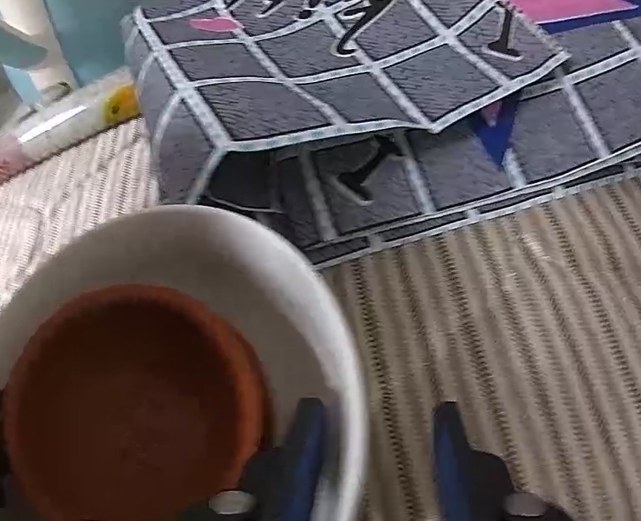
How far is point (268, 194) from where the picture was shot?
18.1 cm

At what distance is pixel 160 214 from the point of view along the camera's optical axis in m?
0.130

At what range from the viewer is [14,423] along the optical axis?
0.102 metres

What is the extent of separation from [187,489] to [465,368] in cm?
9.3

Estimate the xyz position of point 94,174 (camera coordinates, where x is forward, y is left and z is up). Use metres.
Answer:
(0.254, 0.134, 0.052)

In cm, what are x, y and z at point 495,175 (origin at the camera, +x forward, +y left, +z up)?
(17.7, -6.9, 3.5)

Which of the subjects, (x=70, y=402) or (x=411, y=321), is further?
(x=411, y=321)

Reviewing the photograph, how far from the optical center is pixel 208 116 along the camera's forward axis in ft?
0.457

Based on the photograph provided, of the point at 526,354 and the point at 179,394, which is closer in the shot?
the point at 179,394

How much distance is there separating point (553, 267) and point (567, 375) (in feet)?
0.139

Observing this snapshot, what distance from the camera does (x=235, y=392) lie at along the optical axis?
11.2 centimetres

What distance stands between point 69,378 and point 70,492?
3.2cm

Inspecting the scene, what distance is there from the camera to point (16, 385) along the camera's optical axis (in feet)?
0.351

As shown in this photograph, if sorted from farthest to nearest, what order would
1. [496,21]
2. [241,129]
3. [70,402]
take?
1. [496,21]
2. [241,129]
3. [70,402]

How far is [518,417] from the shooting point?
0.434ft

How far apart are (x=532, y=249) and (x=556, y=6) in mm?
119

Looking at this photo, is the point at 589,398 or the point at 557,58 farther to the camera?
the point at 557,58

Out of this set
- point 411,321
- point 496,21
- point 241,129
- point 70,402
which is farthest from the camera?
point 496,21

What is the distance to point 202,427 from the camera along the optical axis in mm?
114

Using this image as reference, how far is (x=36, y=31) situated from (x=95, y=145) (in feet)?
0.303

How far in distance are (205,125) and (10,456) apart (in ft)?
0.364

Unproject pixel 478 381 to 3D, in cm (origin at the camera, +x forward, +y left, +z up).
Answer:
(14.1, -5.0, -3.8)

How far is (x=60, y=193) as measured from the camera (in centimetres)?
25.4
